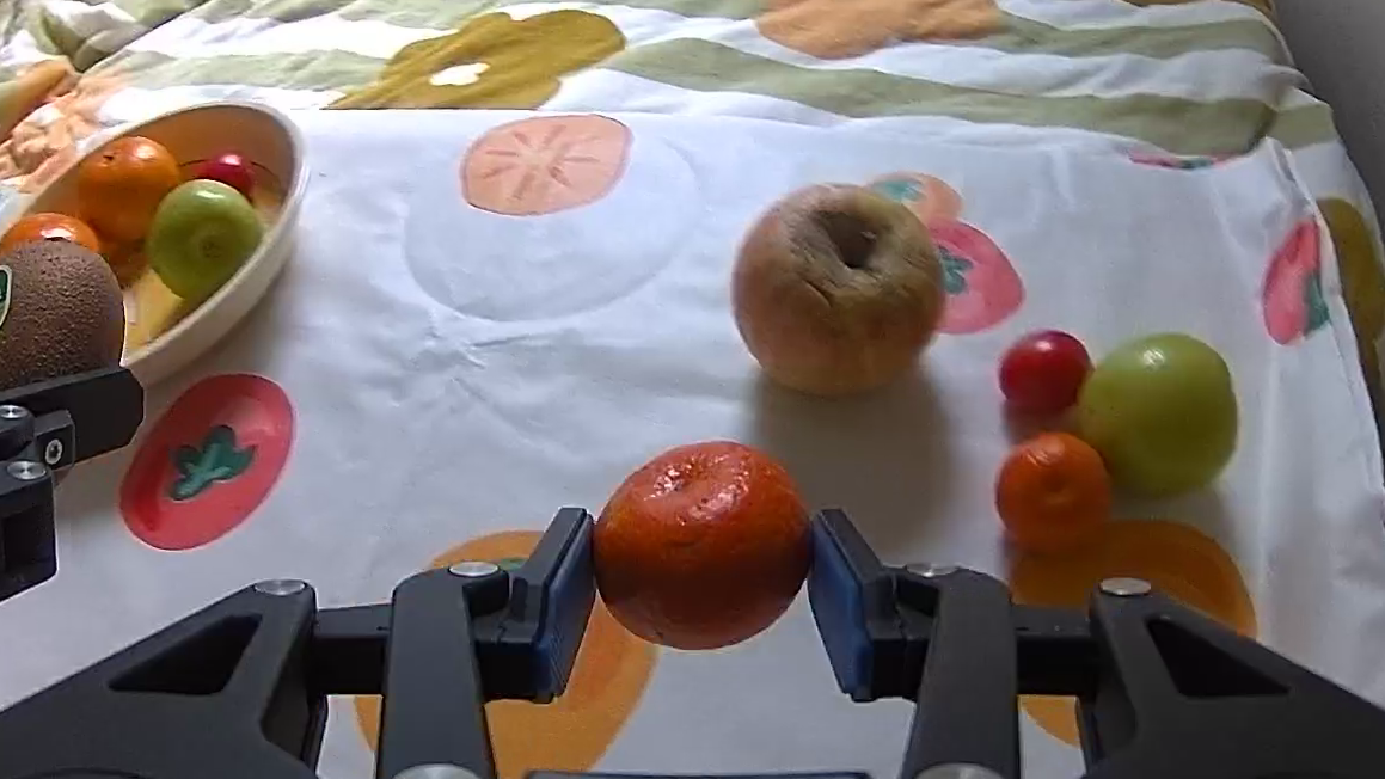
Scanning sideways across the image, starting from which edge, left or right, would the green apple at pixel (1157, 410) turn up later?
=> left
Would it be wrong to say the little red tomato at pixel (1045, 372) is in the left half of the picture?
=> yes
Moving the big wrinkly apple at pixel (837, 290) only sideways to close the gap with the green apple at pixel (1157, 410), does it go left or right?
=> right
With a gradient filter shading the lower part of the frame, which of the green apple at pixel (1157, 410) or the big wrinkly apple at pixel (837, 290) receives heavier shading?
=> the green apple
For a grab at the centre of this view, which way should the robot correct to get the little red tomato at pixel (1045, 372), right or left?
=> right
